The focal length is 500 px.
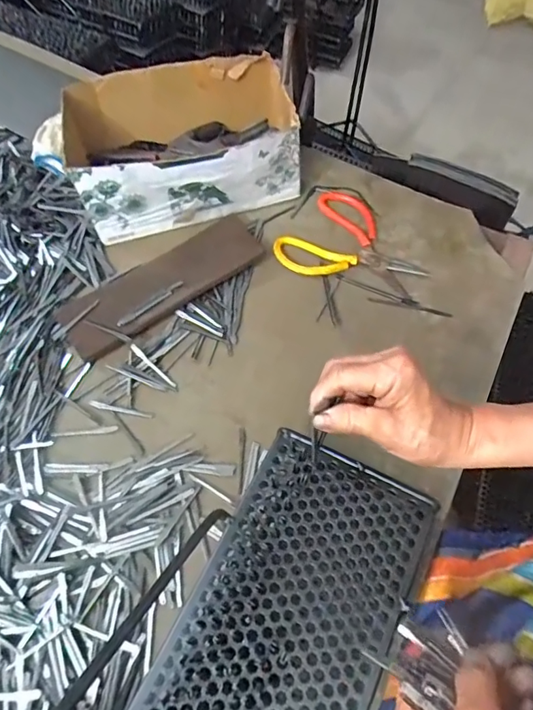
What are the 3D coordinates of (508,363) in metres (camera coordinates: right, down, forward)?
(0.520, 0.018, 1.067)

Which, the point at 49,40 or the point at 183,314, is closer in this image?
the point at 183,314

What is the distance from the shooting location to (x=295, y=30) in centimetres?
55.2

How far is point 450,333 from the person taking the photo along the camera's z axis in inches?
22.47

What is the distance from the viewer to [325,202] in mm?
675

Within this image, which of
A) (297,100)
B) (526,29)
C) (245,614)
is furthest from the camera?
(526,29)

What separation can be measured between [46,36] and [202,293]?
2.456 ft

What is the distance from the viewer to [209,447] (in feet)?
1.660

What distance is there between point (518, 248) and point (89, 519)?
0.596 metres

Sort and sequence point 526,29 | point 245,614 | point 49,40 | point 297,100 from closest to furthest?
point 245,614
point 297,100
point 49,40
point 526,29

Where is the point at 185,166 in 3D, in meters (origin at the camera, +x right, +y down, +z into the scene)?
(-0.095, -0.221, 0.583)

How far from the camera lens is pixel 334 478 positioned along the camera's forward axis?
417mm

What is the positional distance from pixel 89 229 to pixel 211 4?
87.2cm

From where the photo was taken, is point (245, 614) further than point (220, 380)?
No

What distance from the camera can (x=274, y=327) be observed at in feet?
1.922

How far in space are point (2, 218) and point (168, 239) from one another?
0.727ft

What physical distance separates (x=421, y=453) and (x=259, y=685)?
19.4 centimetres

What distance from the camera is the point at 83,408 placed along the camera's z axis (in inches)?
20.90

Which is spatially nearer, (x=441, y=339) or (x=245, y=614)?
(x=245, y=614)

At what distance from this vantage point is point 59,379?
1.792 feet

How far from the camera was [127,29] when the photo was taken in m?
1.045

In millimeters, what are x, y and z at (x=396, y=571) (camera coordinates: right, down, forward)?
(99, 165, 379)

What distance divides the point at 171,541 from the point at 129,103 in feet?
1.932
